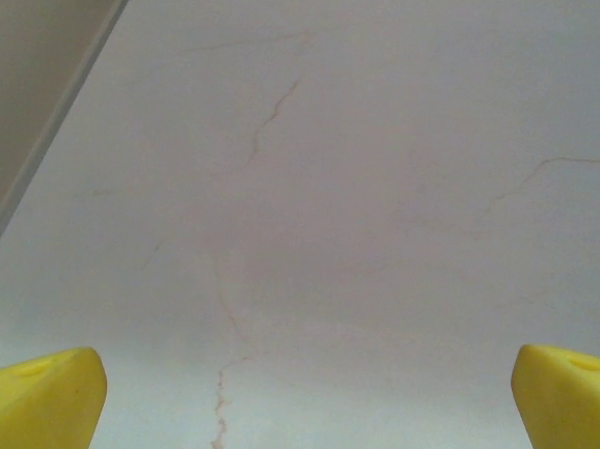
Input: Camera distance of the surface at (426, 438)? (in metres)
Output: 0.221 m
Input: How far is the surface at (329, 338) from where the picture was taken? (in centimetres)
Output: 25.2 cm
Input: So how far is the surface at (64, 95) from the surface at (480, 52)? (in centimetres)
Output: 41.4 cm
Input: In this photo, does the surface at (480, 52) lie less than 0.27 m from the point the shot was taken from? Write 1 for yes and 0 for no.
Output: 0
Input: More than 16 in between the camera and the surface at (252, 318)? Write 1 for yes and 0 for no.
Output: 0
